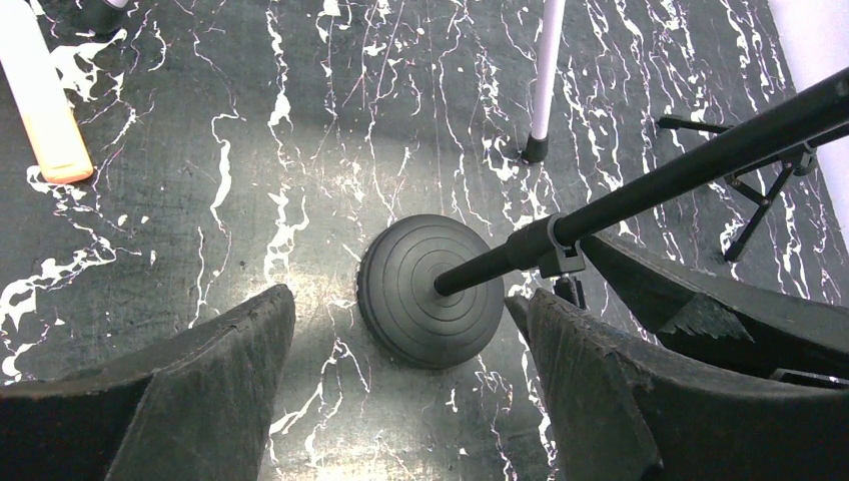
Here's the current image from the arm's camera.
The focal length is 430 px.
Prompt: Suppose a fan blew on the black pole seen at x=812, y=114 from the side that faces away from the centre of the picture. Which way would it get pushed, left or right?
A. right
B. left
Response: B

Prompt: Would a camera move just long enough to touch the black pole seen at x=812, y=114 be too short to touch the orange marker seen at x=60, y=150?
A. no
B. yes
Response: B

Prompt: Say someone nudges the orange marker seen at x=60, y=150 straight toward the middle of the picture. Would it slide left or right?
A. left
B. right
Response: B

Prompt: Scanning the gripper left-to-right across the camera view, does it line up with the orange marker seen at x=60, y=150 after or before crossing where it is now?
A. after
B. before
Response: B

